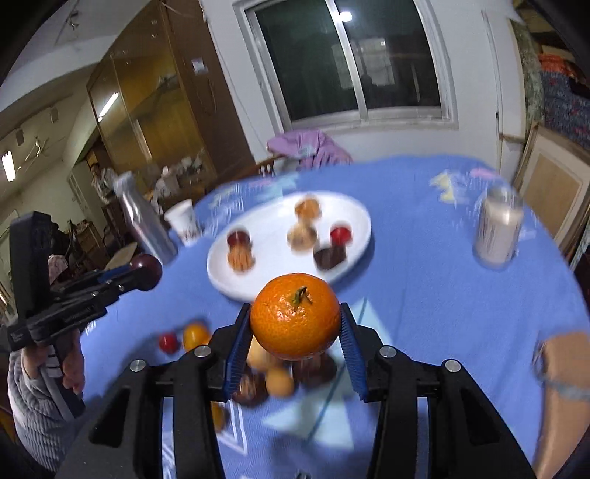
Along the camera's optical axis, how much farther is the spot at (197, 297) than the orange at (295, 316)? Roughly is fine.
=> about 24cm
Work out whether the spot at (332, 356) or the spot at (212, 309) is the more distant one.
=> the spot at (212, 309)
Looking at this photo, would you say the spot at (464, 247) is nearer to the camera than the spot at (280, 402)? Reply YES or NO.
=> NO
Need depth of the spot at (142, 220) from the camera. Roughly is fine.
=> about 38cm
